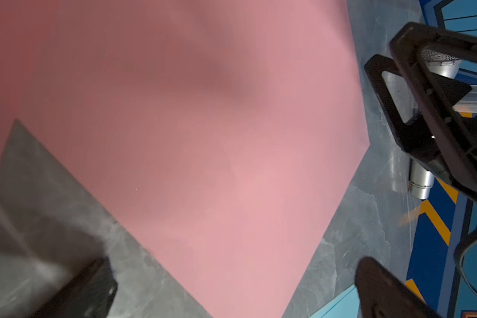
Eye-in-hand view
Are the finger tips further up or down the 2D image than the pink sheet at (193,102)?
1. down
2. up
1. down
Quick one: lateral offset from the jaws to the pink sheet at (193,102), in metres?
left: 0.019 metres
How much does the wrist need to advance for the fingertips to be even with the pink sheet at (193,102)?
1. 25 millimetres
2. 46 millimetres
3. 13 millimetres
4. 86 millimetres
2. 46 millimetres
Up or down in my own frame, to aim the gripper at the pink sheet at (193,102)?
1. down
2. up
2. up
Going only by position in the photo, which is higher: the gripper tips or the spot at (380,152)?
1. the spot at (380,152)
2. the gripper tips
1. the spot at (380,152)
